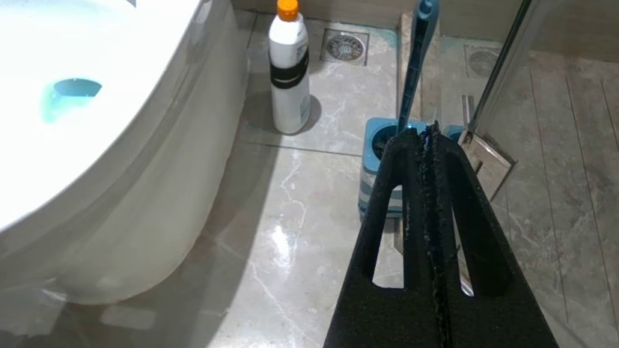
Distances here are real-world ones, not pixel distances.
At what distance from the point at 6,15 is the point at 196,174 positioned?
28.7 centimetres

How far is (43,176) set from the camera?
0.384 m

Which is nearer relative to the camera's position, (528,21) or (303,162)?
(528,21)

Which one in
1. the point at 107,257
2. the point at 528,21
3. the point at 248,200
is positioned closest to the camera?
the point at 528,21

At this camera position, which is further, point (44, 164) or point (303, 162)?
point (303, 162)

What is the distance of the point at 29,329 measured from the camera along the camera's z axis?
0.680m

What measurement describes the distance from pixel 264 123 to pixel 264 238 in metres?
0.218

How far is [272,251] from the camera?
74.0 centimetres

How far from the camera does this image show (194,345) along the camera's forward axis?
662 mm

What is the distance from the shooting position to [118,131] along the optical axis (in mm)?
406

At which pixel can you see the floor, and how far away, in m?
(254,215), 0.772 m

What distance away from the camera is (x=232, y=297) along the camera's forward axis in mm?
700

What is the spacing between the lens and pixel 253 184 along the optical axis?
800 mm

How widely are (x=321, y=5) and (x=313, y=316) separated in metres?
0.622

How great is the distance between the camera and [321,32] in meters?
0.986

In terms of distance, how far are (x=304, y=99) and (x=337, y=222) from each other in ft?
0.669

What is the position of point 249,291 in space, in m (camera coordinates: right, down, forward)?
(-0.084, 0.166, 0.705)

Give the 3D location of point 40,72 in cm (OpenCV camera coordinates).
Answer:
(-33.1, -12.6, 64.3)
